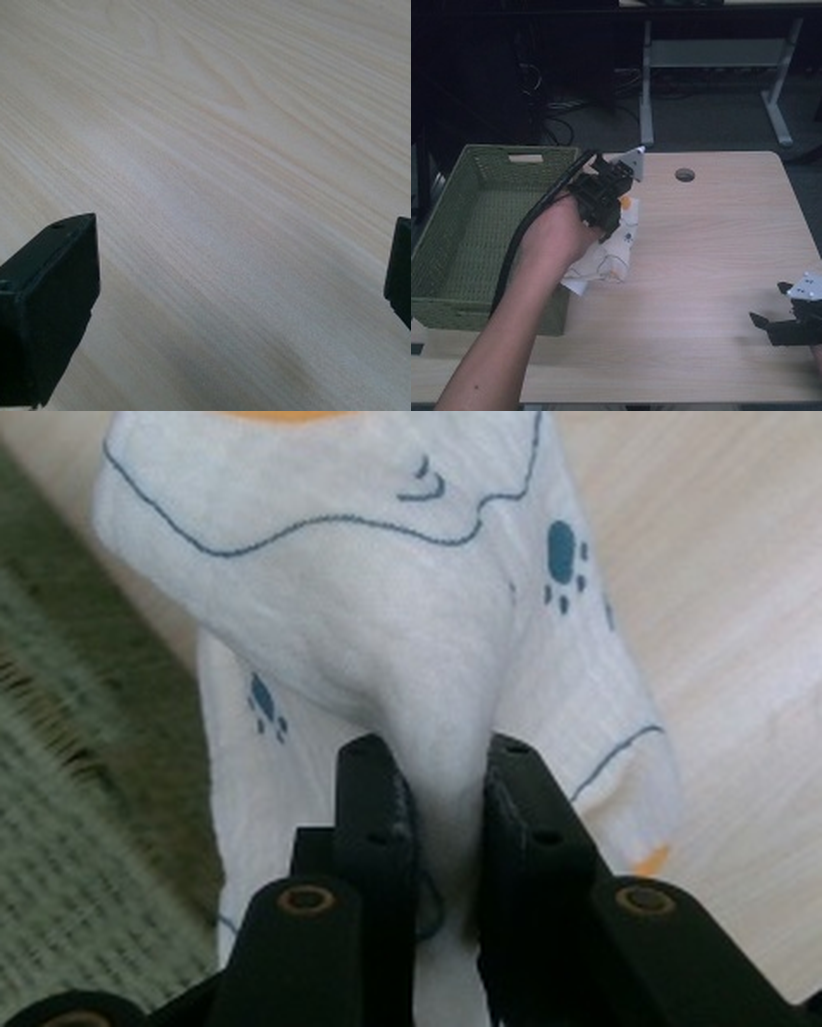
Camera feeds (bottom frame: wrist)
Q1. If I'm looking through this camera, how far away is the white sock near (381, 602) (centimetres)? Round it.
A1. 9 cm

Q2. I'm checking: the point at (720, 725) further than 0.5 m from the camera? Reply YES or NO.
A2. NO

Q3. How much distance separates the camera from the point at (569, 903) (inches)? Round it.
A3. 3 in

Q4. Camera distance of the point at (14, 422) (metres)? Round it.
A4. 0.28 m

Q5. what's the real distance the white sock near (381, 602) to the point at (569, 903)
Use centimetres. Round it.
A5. 4 cm

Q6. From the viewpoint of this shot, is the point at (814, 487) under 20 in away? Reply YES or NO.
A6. YES

